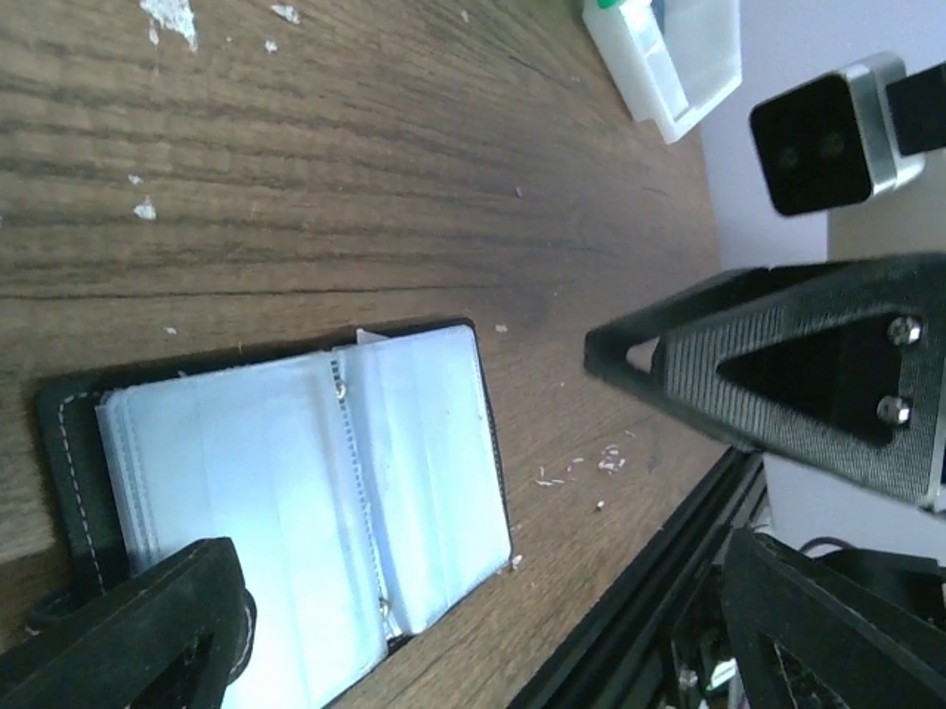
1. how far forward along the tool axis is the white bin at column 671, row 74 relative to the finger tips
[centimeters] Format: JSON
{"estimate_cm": 38.0}
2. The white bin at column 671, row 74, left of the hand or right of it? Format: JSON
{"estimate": "right"}
